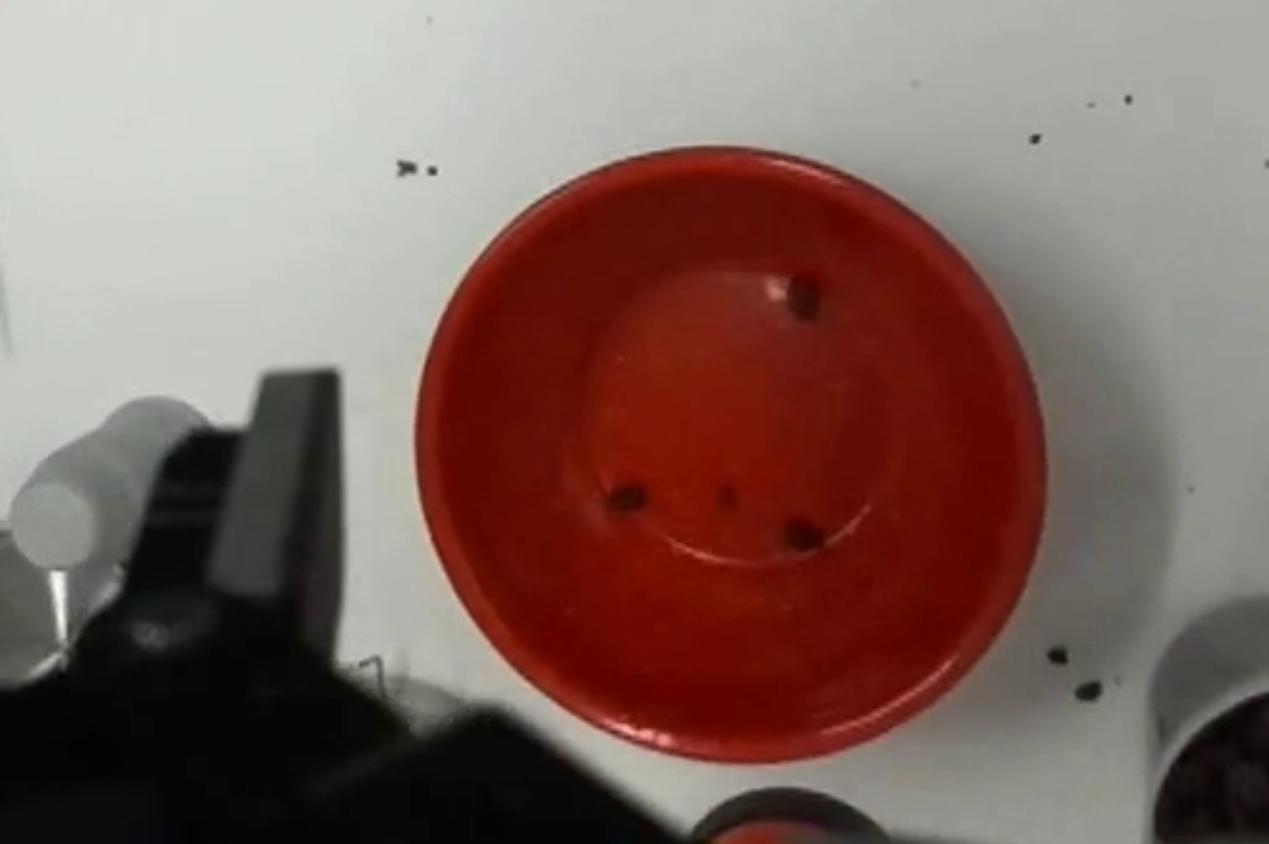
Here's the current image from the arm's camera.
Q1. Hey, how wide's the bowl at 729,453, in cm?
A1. 16.7 cm

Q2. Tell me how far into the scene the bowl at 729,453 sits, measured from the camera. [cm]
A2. 54.5 cm

